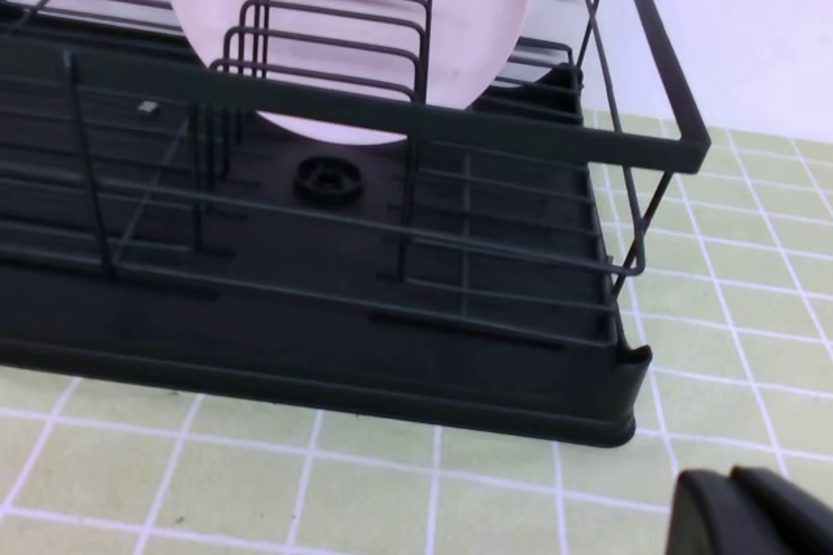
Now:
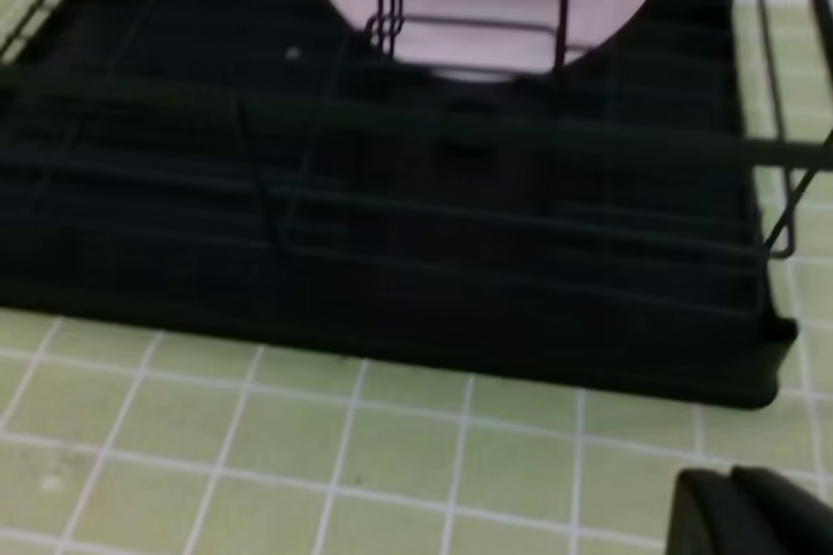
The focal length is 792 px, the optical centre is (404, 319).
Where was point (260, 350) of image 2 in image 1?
[75, 381]
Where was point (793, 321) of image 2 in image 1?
[645, 349]
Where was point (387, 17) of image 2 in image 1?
[248, 65]
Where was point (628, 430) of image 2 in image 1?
[487, 465]
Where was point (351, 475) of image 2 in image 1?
[172, 514]
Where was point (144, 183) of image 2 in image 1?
out of view
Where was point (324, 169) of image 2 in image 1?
[168, 204]
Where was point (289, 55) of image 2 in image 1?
[143, 107]
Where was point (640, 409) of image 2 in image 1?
[499, 445]
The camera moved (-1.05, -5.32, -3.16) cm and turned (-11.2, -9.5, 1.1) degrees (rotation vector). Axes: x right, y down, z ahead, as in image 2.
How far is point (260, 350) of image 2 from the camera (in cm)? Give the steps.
Same point in image 1: (75, 381)
Lens distortion: small
Corrected for the turn = (75, 381) rotated by (11.2, 9.5, -1.1) degrees = (220, 231)
Parallax in y = 231 - 350 = -119 px
Pixels from centre = 231 - 319 = -88 px
Depth = (focal length * move down - pixels from centre * move ahead) / parallax = (792 * (-5.32) - (-88) * (-3.16)) / (-119) = (-4213.44 - 278.08) / (-119) = -4491.52 / (-119) = 37.7 cm
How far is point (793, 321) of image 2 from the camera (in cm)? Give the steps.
Same point in image 1: (645, 349)
Lens distortion: small
Corrected for the turn = (645, 349) rotated by (11.2, 9.5, -1.1) degrees = (801, 183)
Parallax in y = 183 - 321 = -138 px
Pixels from centre = 183 - 319 = -136 px
Depth = (focal length * move down - pixels from centre * move ahead) / parallax = (792 * (-5.32) - (-136) * (-3.16)) / (-138) = (-4213.44 - 429.76) / (-138) = -4643.2 / (-138) = 33.6 cm
